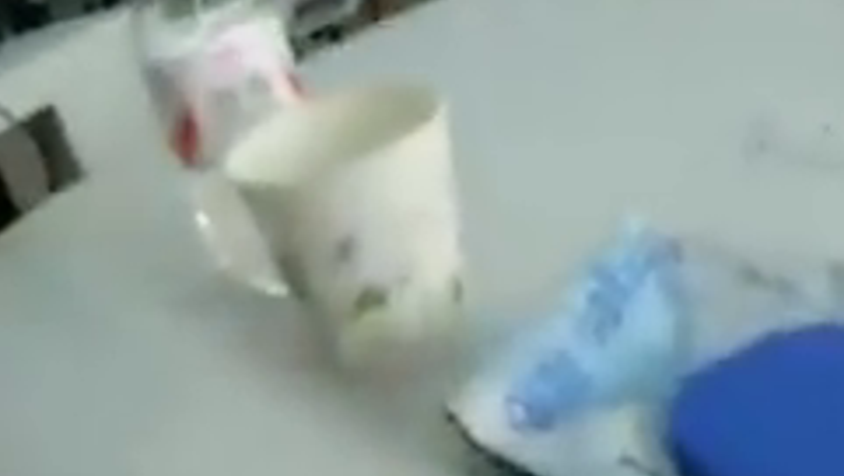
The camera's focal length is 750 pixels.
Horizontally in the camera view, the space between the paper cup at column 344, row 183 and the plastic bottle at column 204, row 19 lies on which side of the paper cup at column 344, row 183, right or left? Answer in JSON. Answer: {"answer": "left"}
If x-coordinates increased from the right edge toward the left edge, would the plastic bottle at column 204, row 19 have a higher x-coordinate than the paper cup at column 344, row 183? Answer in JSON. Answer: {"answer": "yes"}
